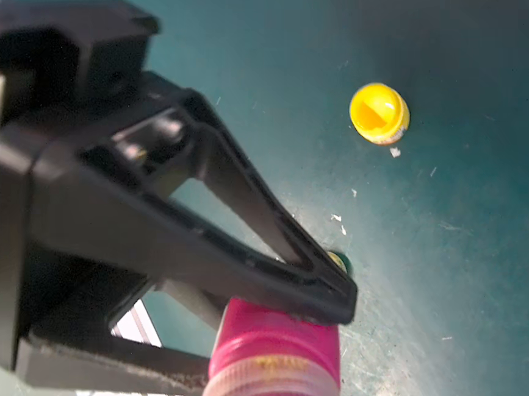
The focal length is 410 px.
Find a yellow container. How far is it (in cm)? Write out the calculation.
Location: (380, 114)
Edge pixels: (357, 91), (401, 135)
Size in pixels = sqrt((401 - 357)**2 + (135 - 91)**2) = 62 px
True size ~ 3.9 cm
Depth = focal length * true size / size in pixels = 410 * 3.9 / 62 = 25.8 cm
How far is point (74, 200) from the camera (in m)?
0.094
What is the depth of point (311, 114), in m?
0.318
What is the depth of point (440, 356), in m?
0.264
